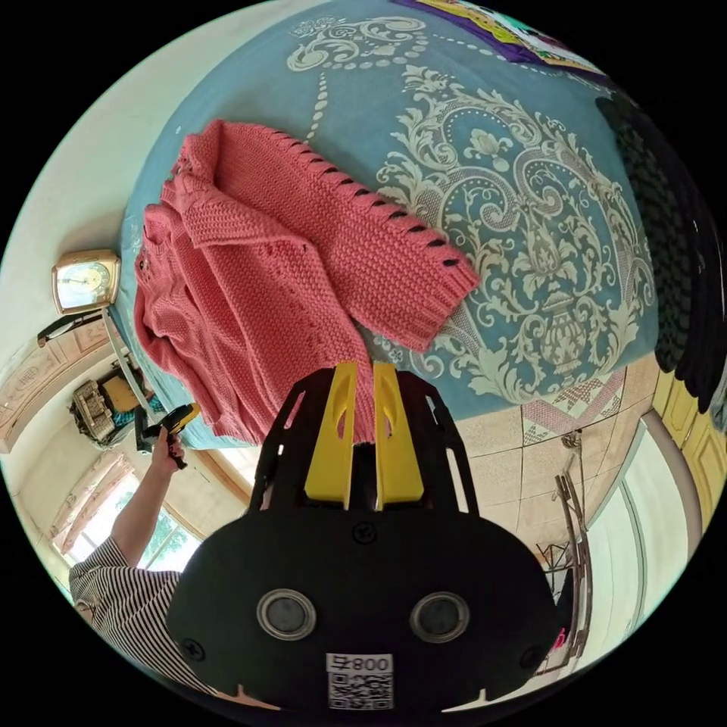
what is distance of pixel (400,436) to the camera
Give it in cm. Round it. Somewhere near 8cm.
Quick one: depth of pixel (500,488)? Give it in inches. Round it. Pixel (500,488) sits about 41in away.
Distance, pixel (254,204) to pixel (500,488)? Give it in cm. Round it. ~159cm
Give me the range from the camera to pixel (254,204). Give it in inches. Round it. Pixel (254,204) sits about 8in away.
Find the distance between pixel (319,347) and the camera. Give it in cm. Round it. About 27cm.
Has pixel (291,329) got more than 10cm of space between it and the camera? Yes.
